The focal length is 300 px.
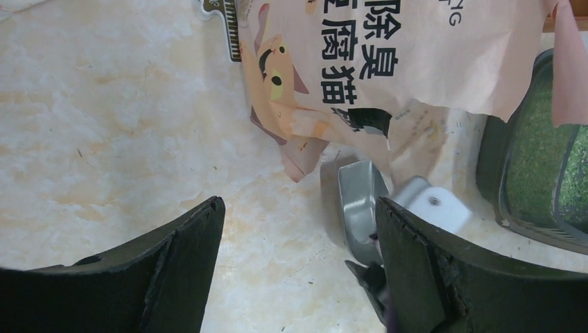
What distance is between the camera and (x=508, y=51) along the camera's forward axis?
16.3 cm

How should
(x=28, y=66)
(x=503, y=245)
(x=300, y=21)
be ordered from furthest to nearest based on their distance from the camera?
(x=503, y=245)
(x=28, y=66)
(x=300, y=21)

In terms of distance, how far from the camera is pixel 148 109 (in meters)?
0.33

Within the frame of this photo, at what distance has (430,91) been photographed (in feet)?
0.61

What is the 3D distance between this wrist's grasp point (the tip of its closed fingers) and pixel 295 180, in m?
0.24

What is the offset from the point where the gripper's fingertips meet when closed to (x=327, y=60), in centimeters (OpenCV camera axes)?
(2.0, -9.3, 5.9)

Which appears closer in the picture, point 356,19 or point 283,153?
point 356,19

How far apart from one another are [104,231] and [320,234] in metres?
0.26

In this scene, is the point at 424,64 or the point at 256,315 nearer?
the point at 424,64

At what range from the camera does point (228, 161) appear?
14.16 inches

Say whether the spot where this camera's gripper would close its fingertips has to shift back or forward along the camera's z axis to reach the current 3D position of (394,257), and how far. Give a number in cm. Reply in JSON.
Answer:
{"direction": "back", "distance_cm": 3.1}

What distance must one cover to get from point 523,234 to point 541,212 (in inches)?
2.44

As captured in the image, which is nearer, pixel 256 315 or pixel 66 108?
pixel 66 108

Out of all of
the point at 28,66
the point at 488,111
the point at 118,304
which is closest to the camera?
the point at 118,304

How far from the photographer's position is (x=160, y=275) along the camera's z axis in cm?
8.2

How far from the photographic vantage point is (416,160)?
0.28m

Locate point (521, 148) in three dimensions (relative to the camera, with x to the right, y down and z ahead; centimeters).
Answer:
(29.9, -2.5, 39.8)

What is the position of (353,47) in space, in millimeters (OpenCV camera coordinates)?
(35, -78, 195)

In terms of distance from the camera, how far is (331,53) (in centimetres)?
20.5

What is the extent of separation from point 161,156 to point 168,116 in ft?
0.15

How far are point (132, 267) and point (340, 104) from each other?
176mm

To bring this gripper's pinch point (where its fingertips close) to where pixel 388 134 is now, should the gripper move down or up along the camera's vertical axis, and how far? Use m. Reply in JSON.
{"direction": "up", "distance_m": 0.041}

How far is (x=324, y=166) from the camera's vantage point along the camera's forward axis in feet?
1.30

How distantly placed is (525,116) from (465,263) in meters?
0.43

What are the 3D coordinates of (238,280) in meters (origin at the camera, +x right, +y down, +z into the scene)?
(-0.076, 0.142, 0.374)

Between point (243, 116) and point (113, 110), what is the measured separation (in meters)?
0.14

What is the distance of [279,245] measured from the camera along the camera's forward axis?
38.7cm
